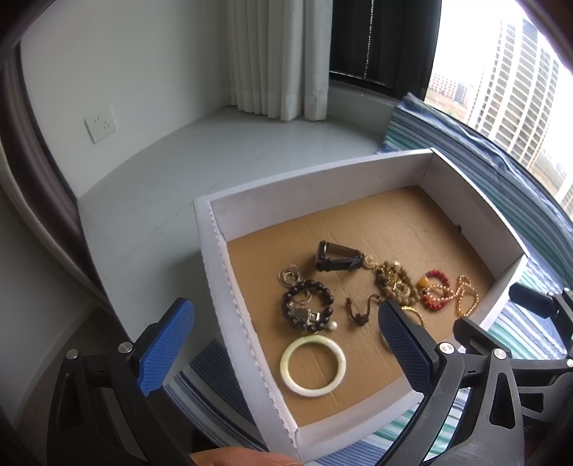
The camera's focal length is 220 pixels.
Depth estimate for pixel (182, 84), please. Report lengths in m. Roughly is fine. Around 0.55 m.
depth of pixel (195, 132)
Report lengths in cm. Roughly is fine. Roughly 61 cm.
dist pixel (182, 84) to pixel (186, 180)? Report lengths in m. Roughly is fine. Approximately 0.41 m.
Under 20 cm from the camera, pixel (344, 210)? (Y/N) N
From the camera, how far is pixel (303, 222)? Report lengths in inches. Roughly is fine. Roughly 15 in from the viewpoint.
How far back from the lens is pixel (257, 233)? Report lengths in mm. The depth is 357 mm.
